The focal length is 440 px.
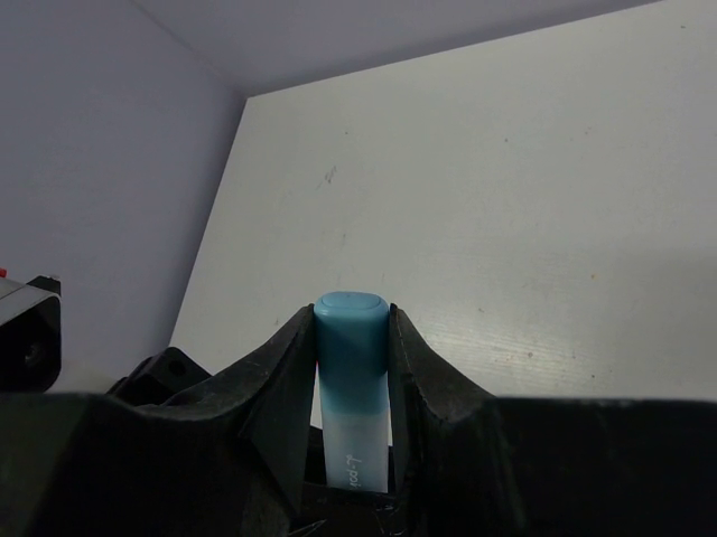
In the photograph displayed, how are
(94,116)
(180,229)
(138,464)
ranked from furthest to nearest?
(180,229)
(94,116)
(138,464)

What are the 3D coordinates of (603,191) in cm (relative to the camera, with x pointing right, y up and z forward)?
(22.5, 7.1, 41.7)

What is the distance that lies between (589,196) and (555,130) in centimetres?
8.7

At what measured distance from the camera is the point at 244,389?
8.2cm

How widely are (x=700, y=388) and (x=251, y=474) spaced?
1.272 ft

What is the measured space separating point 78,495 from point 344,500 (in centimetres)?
15.1

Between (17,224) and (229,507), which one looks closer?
(229,507)

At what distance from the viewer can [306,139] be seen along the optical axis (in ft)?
2.217

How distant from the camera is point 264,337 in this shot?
1.955 ft

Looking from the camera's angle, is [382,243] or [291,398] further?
[382,243]

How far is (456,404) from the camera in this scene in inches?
2.88

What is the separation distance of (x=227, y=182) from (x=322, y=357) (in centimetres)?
67.2

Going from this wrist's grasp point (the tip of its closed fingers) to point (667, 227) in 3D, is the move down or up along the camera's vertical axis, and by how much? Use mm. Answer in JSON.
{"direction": "up", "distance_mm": 52}

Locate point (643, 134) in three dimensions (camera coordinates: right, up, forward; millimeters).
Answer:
(261, 125, 413)

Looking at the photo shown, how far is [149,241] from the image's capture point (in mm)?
694

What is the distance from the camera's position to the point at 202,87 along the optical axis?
756mm

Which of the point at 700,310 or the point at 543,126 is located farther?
the point at 543,126

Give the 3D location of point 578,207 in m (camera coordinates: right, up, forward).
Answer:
(0.205, 0.057, 0.425)

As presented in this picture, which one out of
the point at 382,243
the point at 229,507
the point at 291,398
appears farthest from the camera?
the point at 382,243

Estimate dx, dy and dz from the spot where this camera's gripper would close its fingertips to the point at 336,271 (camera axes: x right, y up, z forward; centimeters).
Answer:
(-3.4, 1.2, 41.4)

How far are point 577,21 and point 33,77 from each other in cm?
66.9

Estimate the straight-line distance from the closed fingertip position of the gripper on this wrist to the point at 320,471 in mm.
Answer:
70

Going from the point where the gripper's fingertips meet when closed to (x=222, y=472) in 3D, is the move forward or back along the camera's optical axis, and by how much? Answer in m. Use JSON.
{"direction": "back", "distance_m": 0.093}

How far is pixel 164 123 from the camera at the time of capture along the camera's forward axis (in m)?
0.704

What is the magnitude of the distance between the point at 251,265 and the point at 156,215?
191mm

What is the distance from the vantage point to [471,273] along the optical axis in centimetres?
46.4

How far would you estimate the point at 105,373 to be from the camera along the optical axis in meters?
0.649
